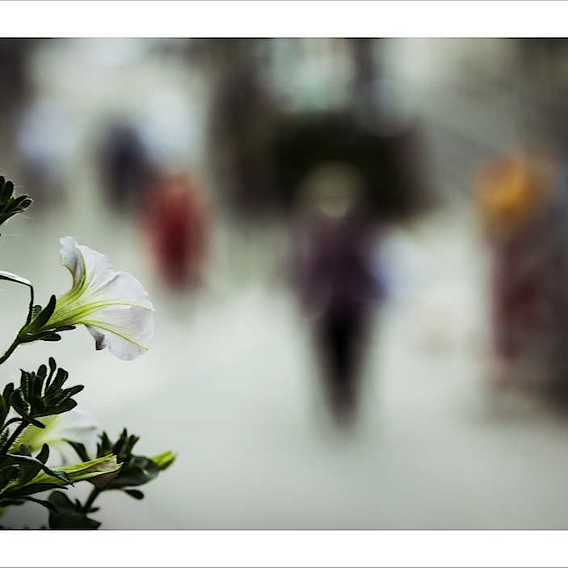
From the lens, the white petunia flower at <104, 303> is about 513 mm away.
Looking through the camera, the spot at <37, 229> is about 684 mm away.
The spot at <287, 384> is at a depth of 713 mm.
